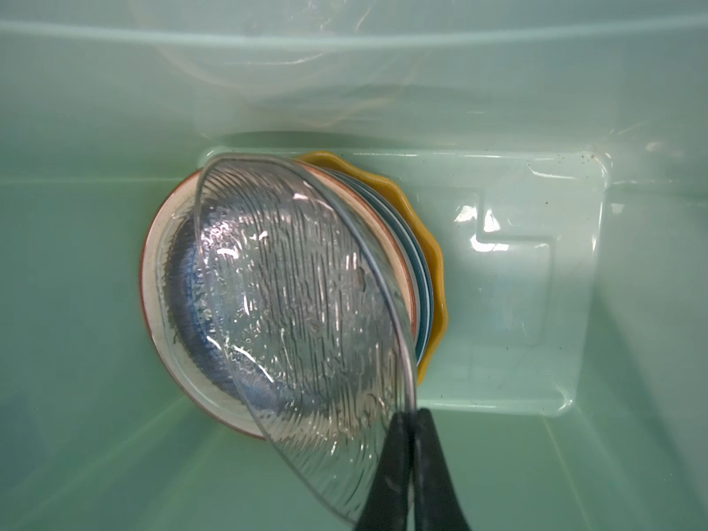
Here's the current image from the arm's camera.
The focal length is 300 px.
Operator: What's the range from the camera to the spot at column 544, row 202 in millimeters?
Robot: 196
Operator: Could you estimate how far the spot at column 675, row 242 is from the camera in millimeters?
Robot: 130
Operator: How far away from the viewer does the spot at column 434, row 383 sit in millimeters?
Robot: 250
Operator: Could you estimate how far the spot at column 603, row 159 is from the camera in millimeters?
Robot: 179
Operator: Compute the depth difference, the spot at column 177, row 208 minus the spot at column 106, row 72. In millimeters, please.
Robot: 79
